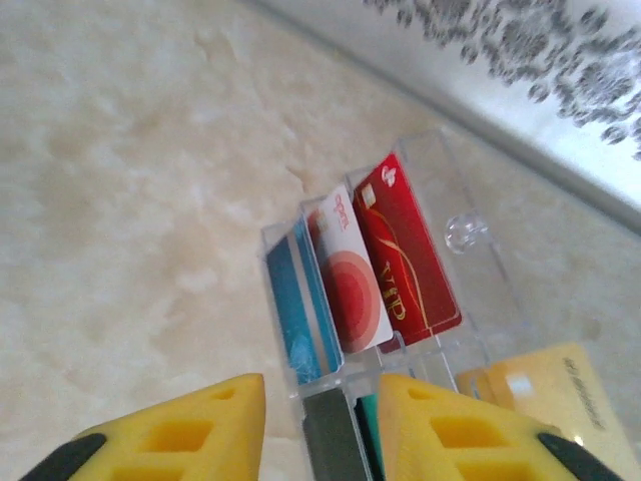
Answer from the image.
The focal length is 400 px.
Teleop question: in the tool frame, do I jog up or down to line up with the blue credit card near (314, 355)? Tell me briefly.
It's down.
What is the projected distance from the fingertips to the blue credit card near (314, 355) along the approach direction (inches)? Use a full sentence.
In the gripper's forward direction, the gap from the tips to the blue credit card near (314, 355) measures 3.8 inches.
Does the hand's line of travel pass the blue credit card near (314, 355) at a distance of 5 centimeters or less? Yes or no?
No
